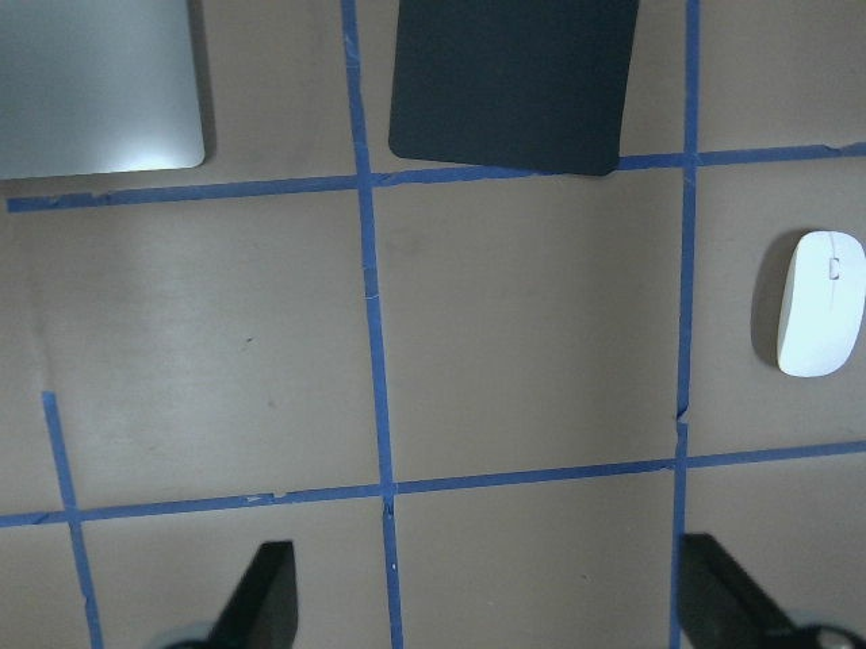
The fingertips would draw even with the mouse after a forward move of 307mm.
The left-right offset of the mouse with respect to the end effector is 275mm to the right.
